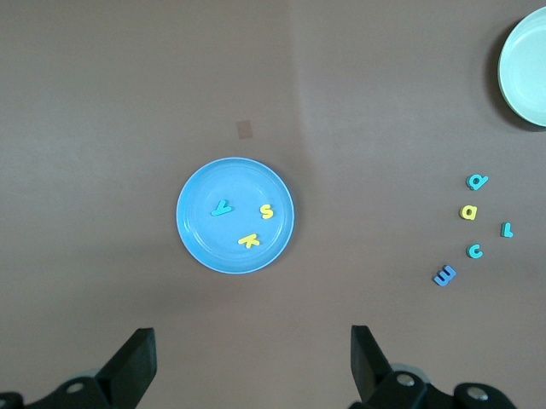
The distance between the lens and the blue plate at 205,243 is 57.6 cm.
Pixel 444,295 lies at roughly 59.8 cm from the camera.
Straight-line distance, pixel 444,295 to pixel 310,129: 38.5 cm.
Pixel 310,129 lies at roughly 56.7 cm from the camera.
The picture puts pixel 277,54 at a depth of 55.4 cm.
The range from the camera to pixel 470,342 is 60.7 cm.
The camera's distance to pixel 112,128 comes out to 56.1 cm.
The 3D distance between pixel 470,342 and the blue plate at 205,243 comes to 52.0 cm.
